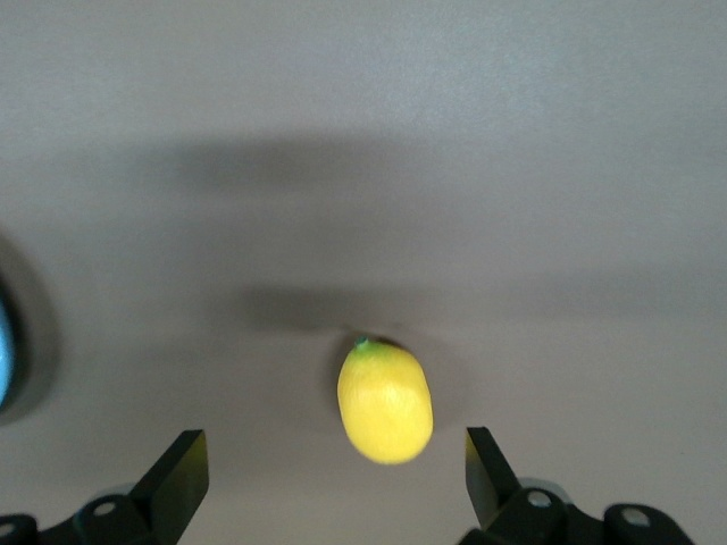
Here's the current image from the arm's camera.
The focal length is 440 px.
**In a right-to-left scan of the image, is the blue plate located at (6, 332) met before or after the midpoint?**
after

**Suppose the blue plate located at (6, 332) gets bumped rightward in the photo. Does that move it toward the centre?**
yes

